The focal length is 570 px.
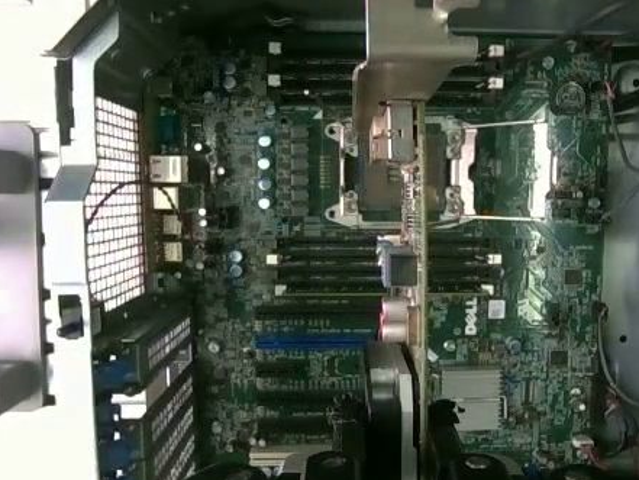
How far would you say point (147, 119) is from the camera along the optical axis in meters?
0.37

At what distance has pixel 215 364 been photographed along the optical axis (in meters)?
0.41

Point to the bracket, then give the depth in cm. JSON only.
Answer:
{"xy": [415, 51], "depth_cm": 12.1}

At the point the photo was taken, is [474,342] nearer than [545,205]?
No

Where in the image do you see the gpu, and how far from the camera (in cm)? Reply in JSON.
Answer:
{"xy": [404, 329], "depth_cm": 15.5}

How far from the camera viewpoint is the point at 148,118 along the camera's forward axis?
36.9 centimetres

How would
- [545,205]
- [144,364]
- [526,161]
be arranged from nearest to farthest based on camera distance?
1. [144,364]
2. [545,205]
3. [526,161]

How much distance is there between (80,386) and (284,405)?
0.18 metres

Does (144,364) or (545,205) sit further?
(545,205)

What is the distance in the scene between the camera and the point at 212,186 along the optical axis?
39.4 centimetres

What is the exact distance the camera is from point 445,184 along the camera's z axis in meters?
0.38

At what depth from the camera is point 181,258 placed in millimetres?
385

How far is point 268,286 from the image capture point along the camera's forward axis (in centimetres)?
39.8

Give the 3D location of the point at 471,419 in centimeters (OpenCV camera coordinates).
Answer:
(10.8, 12.7, 39.3)

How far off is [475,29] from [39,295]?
0.35 meters

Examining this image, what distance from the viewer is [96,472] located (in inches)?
10.15

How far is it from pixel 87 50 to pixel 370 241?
20.8 cm

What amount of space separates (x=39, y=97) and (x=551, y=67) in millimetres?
353

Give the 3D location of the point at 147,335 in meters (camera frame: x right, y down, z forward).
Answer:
(-0.091, 0.051, 0.309)
